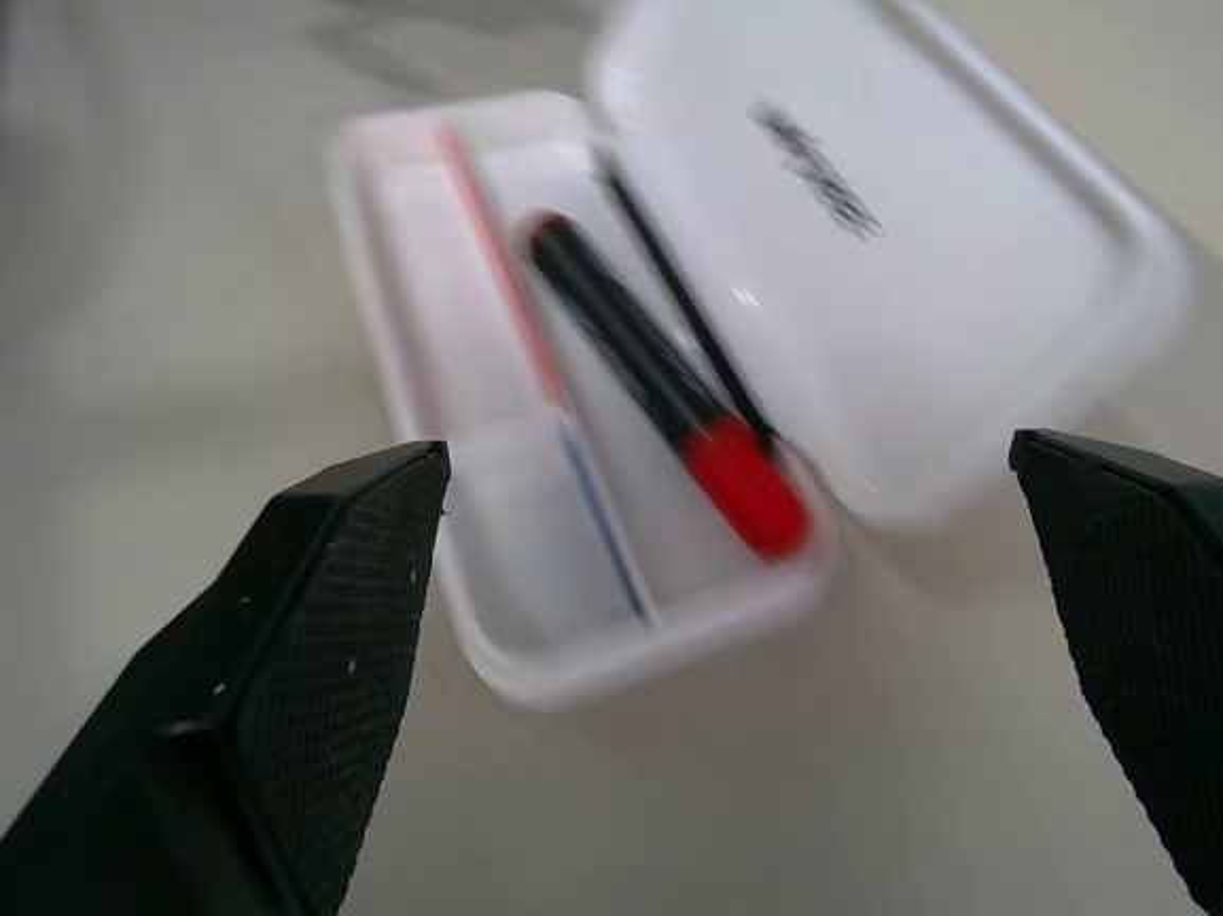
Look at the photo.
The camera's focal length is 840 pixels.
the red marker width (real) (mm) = 16
